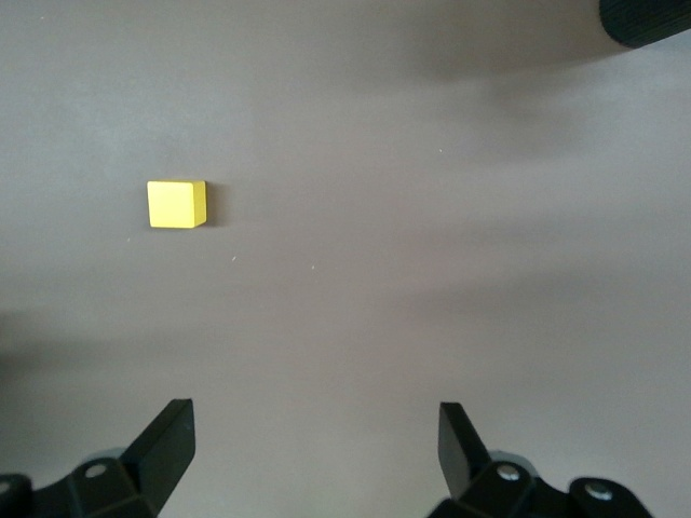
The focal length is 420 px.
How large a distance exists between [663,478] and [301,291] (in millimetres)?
605

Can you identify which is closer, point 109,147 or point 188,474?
point 109,147

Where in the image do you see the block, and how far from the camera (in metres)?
(175, 204), 0.457 metres

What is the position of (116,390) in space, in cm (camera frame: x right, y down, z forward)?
(-31.4, 17.5, 56.0)

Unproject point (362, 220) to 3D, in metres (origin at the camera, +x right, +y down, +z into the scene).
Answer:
(0.017, -0.049, 0.516)

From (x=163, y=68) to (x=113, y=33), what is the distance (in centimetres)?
6.2

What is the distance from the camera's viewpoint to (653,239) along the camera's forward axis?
1.742ft

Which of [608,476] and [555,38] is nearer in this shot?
[555,38]

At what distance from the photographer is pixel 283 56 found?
47.0cm

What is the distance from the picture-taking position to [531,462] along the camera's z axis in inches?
23.79

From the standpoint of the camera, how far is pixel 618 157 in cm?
50.6

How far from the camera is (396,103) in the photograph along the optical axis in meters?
0.485

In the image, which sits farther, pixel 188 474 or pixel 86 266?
pixel 188 474

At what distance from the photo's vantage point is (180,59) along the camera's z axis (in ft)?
1.536

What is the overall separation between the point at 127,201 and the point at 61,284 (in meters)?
0.142

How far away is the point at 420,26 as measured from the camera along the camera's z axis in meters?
0.467

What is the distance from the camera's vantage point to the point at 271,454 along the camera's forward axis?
1.936ft

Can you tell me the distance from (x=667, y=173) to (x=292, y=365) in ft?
1.752
